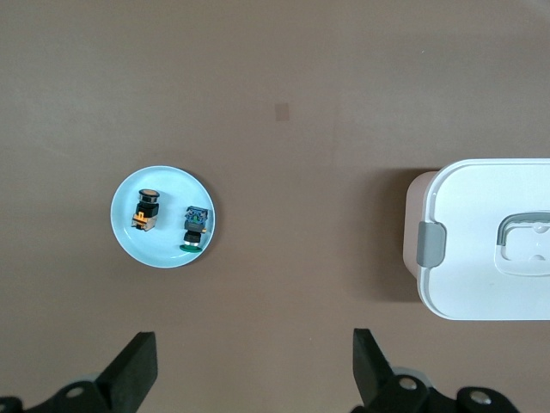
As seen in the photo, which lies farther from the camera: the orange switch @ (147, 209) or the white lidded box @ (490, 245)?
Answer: The orange switch.
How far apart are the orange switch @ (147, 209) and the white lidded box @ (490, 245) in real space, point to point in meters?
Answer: 0.538 meters.
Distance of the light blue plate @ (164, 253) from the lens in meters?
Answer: 0.616 meters.
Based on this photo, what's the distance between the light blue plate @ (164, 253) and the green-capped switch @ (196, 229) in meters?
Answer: 0.088 meters.
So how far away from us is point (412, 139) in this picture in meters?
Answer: 0.595 meters.
